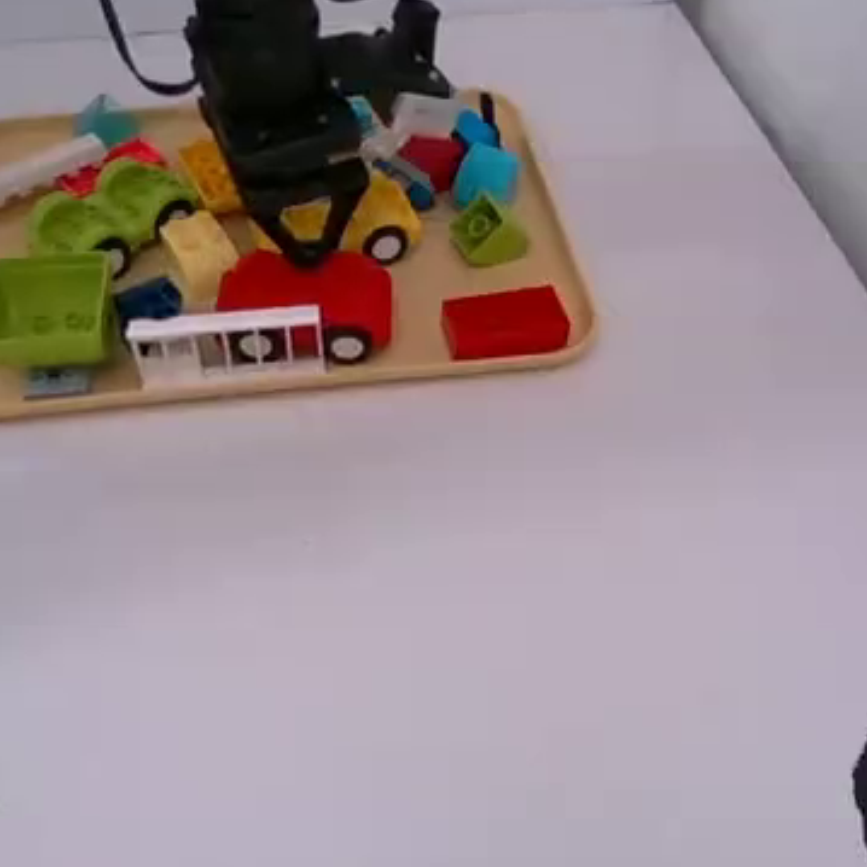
Hey, the gripper's getting a bit close to the red rectangular block at (515, 322) — which way should it scoot sideways to back off?
1. left
2. right
1
How do I get the car at (348, 286) to the location of the red rectangular block at (515, 322)? Answer in camera directions: left/right, up/down, forward/back.
1. 9.0 cm to the left, 2.0 cm down, 0.5 cm back
2. 9.0 cm to the right, 2.0 cm up, 0.5 cm back
3. 9.0 cm to the left, 2.0 cm up, 0.5 cm back
4. 9.0 cm to the right, 2.0 cm down, 0.5 cm back
4
